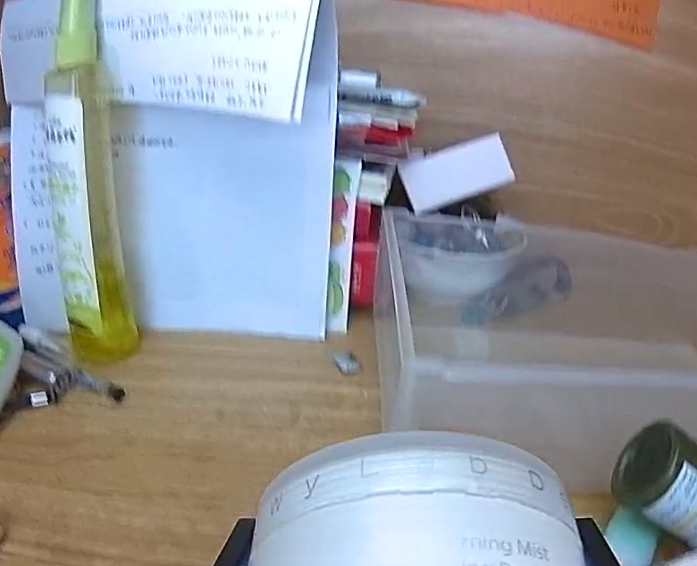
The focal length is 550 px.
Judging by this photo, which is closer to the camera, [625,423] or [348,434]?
[625,423]

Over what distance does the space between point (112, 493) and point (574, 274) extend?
30.2 cm

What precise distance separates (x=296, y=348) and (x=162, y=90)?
171mm

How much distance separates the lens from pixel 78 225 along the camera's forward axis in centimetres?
27.3

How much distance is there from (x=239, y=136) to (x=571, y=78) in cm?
25.9

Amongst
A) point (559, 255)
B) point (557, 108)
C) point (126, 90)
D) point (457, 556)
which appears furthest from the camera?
point (557, 108)

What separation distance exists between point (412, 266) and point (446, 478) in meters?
0.268

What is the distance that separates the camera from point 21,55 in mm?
269

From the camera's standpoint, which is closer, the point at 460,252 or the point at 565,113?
the point at 460,252

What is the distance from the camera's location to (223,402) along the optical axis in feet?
0.935

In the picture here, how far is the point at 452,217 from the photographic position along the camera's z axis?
0.368 m

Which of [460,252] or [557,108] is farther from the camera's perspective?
[557,108]

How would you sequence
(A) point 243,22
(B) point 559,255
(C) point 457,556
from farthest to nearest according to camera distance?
(B) point 559,255 > (A) point 243,22 > (C) point 457,556

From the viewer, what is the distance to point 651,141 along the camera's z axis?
401 mm

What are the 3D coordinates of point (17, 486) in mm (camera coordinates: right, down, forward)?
(-165, 89, 220)

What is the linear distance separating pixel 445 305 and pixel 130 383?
20.5 centimetres

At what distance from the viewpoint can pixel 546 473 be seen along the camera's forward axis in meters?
0.092

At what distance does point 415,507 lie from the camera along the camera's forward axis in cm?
8.0

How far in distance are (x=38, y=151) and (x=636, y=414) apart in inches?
14.13

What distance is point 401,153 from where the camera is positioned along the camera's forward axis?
1.052 ft

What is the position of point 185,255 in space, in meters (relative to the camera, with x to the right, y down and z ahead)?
(-0.100, -0.019, 0.328)

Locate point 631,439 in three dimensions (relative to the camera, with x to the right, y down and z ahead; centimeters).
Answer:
(12.3, 6.5, 21.0)

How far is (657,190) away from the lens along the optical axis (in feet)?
1.372
